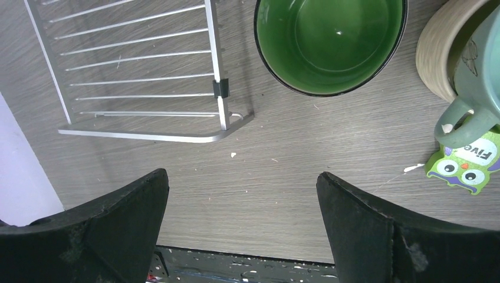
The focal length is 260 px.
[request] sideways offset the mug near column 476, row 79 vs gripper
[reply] right: 12.7 cm
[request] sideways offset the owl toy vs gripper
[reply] right: 21.6 cm
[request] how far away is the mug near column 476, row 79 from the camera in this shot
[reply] 13.6 cm
